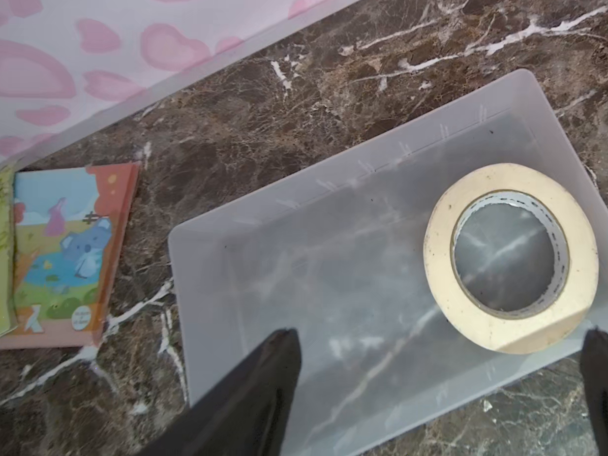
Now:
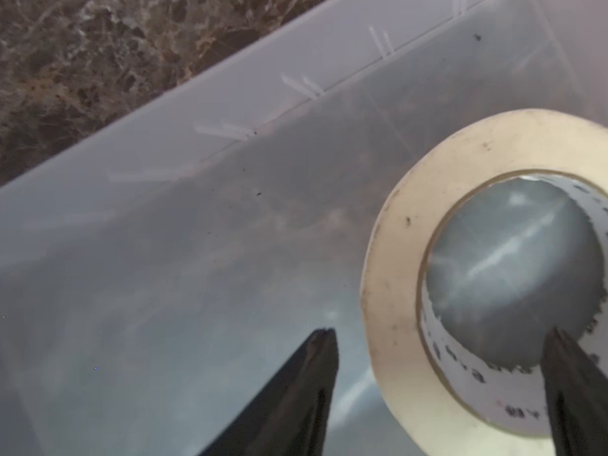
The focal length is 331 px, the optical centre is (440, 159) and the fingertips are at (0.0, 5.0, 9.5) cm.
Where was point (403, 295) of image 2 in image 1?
[444, 239]
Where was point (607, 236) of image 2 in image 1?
[552, 235]
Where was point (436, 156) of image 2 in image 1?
[465, 179]
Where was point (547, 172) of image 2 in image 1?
[516, 191]
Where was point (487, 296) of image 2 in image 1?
[506, 267]
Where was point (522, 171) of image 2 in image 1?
[504, 189]
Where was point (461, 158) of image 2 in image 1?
[476, 181]
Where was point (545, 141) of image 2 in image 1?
[516, 177]
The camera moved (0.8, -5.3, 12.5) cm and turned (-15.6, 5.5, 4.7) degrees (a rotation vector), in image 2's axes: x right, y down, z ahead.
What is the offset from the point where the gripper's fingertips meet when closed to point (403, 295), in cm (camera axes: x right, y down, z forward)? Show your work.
Same point in image 1: (444, 239)
Lens distortion: small
Without the rotation = (444, 239) rotated by (15.6, -5.5, -4.7) degrees = (415, 148)
Disparity in y = 148 - 295 = -147 px
Pixels from centre = 148 - 159 = -11 px
Depth = (focal length * move down - pixels from centre * move ahead) / disparity = (331 * (-5.3) - (-11) * 12.5) / (-147) = (-1754.3 - (-137.5)) / (-147) = -1616.8 / (-147) = 11.0 cm
Right of the camera: about -1.2 cm
Down from the camera: about 4.2 cm
From the fingertips = (right, down, depth) - fingertips = (-1.2, 4.2, 11.0) - (0.0, 5.0, 9.5) = (-1.2, -0.8, 1.5) cm
Would closing now pinch that exact spot? no
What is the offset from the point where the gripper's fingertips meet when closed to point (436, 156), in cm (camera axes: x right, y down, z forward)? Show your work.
Same point in image 1: (465, 179)
Lens distortion: small, but non-square pixels can throw off triangulation
Estimated depth: about 10.5 cm
Right of the camera = (x - centre x) * depth / focal length = (436 - 440) * 10.5 / 331 = -0.1 cm
Down from the camera = (y - centre y) * depth / focal length = (156 - 159) * 10.5 / 331 = -0.1 cm
From the fingertips = (right, down, depth) - fingertips = (-0.1, -0.1, 10.5) - (0.0, 5.0, 9.5) = (-0.1, -5.1, 1.0) cm
Would closing now pinch that exact spot? no
